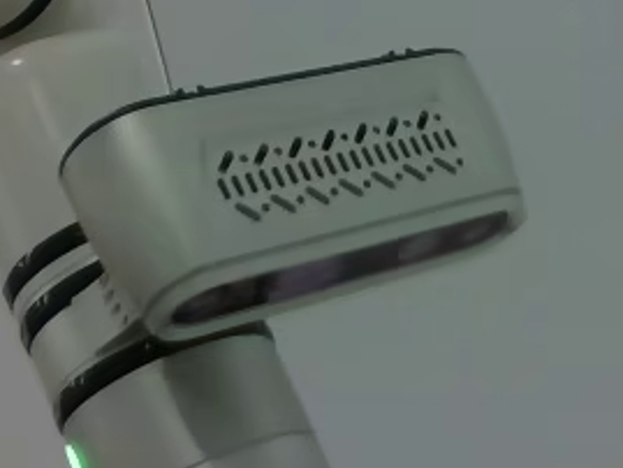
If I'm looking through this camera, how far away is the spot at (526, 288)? 90.3 centimetres.
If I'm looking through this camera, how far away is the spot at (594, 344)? 91.4 centimetres.
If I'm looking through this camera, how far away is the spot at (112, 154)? 33.6 centimetres.
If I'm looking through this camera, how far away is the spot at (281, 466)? 36.3 centimetres.
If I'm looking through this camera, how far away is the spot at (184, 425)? 35.8 centimetres.
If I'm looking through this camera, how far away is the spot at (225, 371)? 36.6 centimetres.
